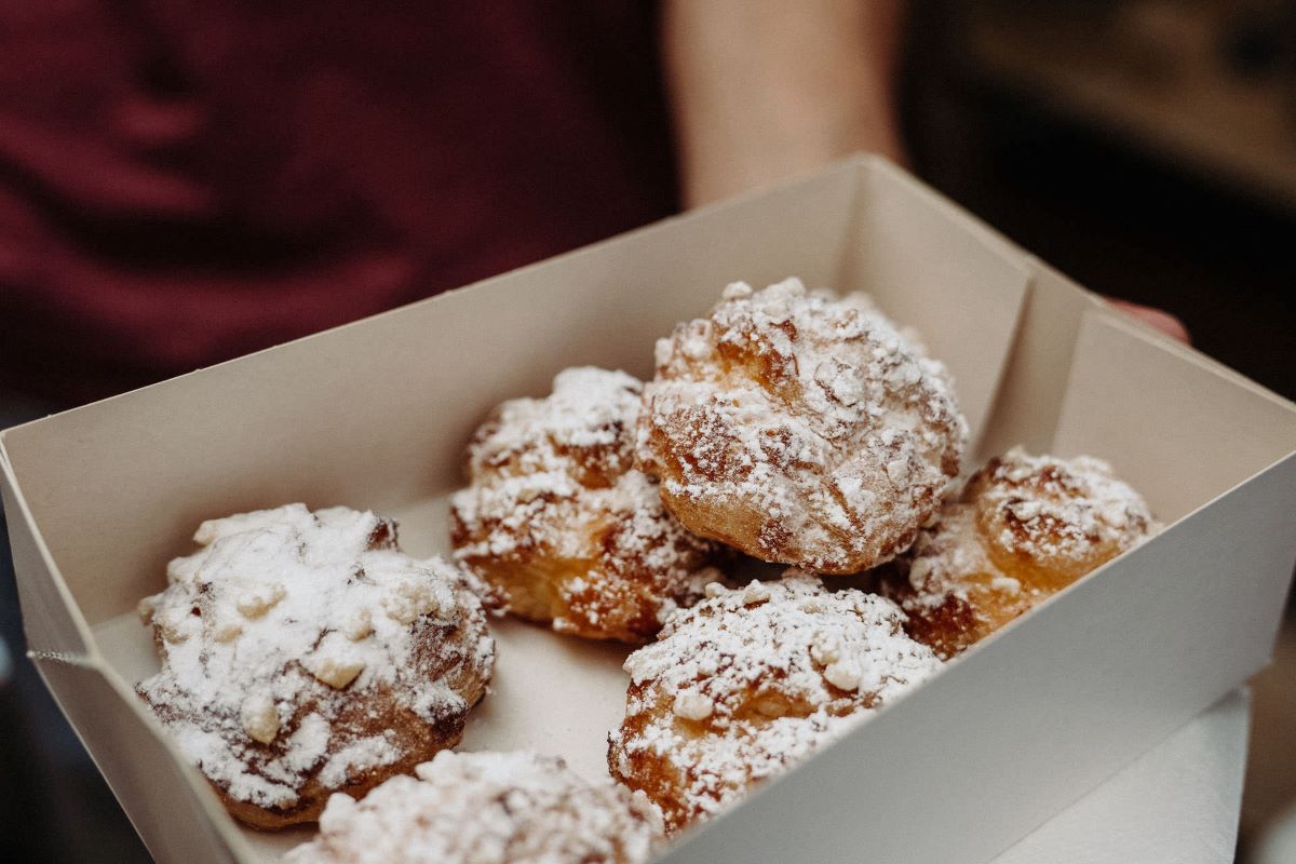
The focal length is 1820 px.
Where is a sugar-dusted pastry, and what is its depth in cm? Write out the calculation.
Pixel: (311, 657)
Edge pixels: (137, 686), (490, 638)
Size in the image = √((490 - 137)² + (686 - 638)²) = 356 px
Real size ≈ 6.3 cm
Depth = focal length · real size / size in the image = 1820 · 6.3 / 356 = 32.2 cm
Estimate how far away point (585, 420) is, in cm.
36.9
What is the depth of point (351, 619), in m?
0.324
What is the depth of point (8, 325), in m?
0.427
